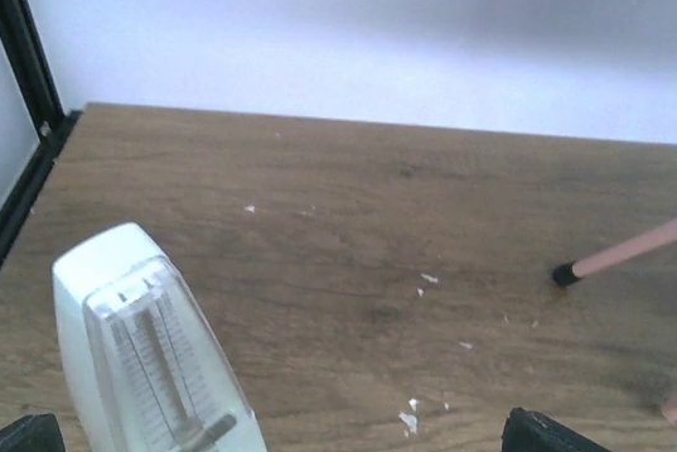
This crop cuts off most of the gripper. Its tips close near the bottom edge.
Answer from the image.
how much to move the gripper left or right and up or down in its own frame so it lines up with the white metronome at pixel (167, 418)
5.8 centimetres left / 10.5 centimetres down
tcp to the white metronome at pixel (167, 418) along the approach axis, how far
12.1 centimetres
